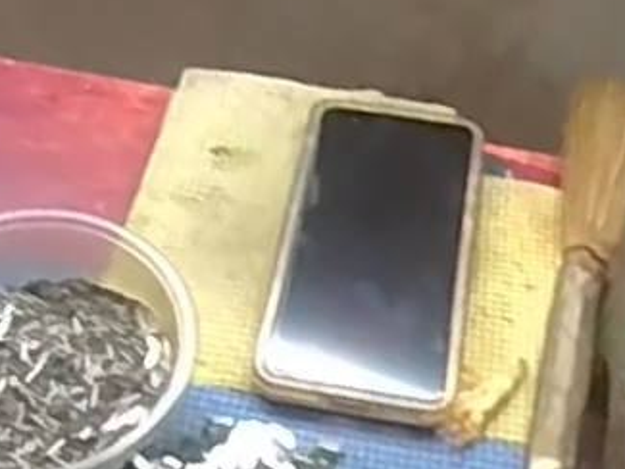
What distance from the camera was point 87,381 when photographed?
16.70 inches

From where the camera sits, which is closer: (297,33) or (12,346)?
(12,346)

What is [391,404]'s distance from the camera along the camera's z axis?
449 mm

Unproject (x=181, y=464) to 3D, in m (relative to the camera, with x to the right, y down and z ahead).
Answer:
(-0.047, 0.082, 0.428)

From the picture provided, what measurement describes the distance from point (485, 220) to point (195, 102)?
145mm

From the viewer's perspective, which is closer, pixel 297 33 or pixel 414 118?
pixel 414 118

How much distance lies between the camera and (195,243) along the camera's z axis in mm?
504

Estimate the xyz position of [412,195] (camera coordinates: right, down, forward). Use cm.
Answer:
(4.2, -1.6, 51.0)

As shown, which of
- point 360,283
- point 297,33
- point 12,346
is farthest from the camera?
point 297,33

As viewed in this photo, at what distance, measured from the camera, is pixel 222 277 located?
49.1cm

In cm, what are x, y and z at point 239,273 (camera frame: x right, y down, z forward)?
(-3.0, 1.6, 49.3)

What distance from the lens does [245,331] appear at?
47.5cm

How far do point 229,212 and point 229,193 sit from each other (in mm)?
11

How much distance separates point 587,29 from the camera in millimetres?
689

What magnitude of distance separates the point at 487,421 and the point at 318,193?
4.83 inches

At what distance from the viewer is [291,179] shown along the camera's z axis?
523 millimetres

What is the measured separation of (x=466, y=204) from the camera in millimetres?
510

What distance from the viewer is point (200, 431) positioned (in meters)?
0.446

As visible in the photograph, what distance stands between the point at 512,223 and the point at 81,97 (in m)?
0.210

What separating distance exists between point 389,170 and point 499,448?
133 mm

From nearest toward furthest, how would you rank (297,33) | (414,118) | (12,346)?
(12,346), (414,118), (297,33)

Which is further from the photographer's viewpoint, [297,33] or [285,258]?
[297,33]

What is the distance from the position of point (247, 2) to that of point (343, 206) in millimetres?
309
